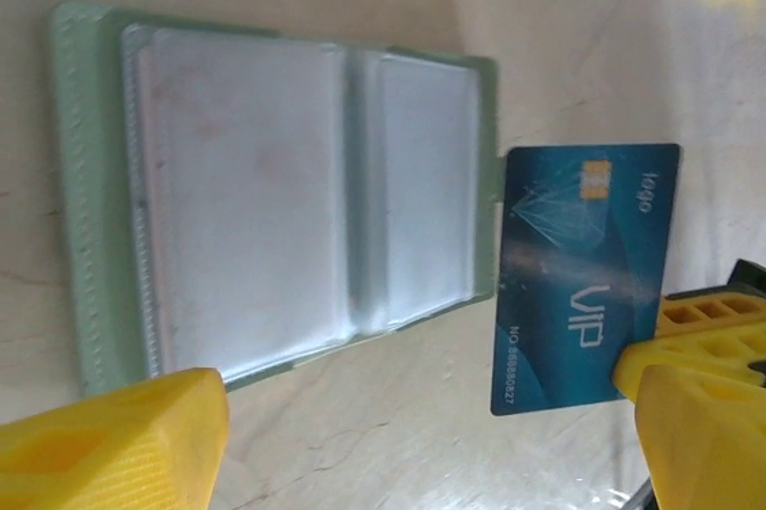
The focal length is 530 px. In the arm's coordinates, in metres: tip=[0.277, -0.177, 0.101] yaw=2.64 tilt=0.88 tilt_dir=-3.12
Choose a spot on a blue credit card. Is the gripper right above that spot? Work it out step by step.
Blue credit card: pixel (586, 209)
Where the gripper would land: (228, 314)
Error right in the picture ≈ 0.074 m
Error up in the picture ≈ 0.027 m
Picture right, in the arm's axes = (cos(yaw), sin(yaw)) = (cos(2.64), sin(2.64)) = (-0.877, 0.481)
Picture up, in the arm's axes = (-sin(yaw), cos(yaw)) = (-0.481, -0.877)
Move = error right × picture right + error up × picture up = 0.074 × (-0.877, 0.481) + 0.027 × (-0.481, -0.877) = (-0.078, 0.012) m
New position = tip + move = (0.277, -0.177) + (-0.078, 0.012) = (0.199, -0.165) m
Length of the move = √((-0.078)² + 0.012²) = 0.079 m
Lined up (within 0.02 m)? 0.079 ≥ 0.02, so no
